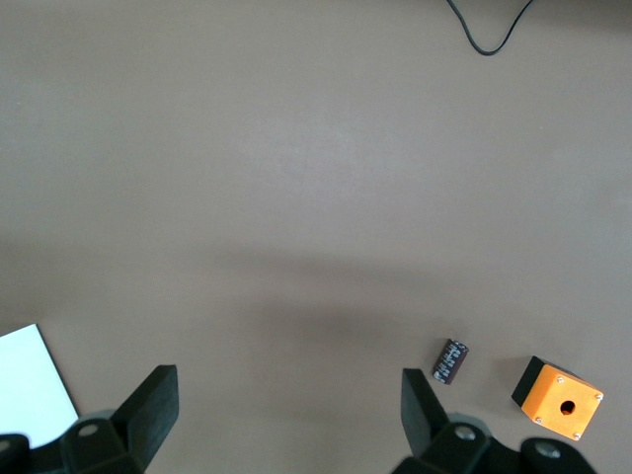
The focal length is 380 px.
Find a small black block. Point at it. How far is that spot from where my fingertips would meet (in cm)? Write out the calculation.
Where the fingertips would meet: at (293, 377), depth ~ 16.4 cm
Small black block: at (451, 361), depth ~ 55.9 cm
Forward = object depth - fingertip depth = 55.9 - 16.4 = 39.5 cm
Right of the fingertips ~ 20.7 cm
Down from the fingertips ~ 12.2 cm
Total distance = sqrt(forward**2 + right**2 + down**2) = sqrt(39.5**2 + 20.7**2 + 12.2**2) = 46.2 cm
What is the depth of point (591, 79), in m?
0.54
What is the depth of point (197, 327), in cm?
59.1
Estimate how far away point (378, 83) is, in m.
0.55
